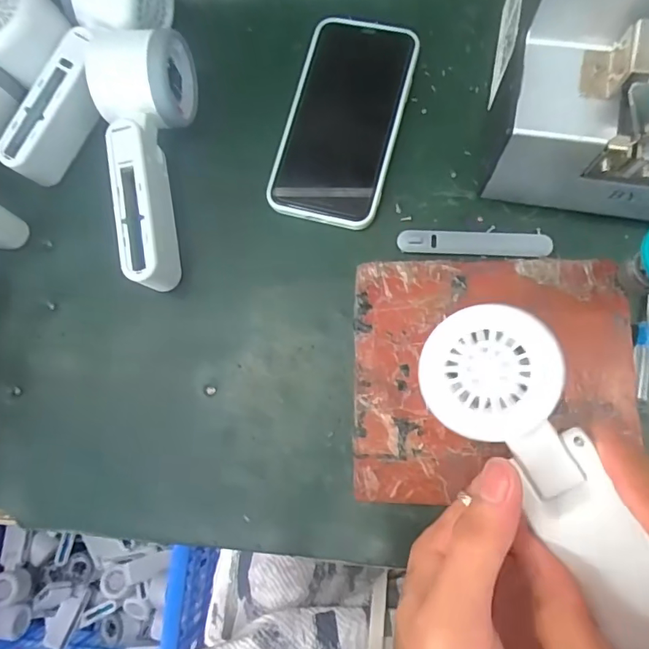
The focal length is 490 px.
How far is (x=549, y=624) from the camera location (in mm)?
182

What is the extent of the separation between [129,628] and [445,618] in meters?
0.967

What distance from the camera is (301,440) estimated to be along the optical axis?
299 millimetres

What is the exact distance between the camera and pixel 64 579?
0.931 m

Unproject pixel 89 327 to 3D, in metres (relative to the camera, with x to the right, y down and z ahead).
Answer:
(-0.158, 0.002, 0.327)

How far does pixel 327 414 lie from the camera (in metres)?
0.301

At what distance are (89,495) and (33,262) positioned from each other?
0.165 metres

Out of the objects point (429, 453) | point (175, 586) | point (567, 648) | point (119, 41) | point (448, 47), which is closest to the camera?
point (567, 648)

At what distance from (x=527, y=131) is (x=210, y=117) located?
8.28 inches

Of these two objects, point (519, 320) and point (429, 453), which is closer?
point (519, 320)

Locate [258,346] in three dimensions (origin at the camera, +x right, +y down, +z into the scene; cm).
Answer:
(-4.2, 1.4, 31.2)

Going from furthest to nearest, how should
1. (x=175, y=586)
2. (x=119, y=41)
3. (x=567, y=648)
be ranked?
(x=175, y=586)
(x=119, y=41)
(x=567, y=648)

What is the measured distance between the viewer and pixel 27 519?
0.952 ft

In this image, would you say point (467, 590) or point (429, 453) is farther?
point (429, 453)

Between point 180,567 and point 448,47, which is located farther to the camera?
point 180,567

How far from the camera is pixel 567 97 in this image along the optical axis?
242 millimetres

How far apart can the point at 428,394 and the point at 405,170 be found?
175 millimetres

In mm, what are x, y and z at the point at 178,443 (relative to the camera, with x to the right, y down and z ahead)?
(-91, 74, 304)

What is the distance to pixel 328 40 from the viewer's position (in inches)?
13.45

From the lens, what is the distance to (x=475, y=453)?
251mm

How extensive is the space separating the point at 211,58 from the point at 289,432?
0.270 meters

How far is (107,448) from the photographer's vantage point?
29.8cm

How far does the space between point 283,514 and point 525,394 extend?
0.167m
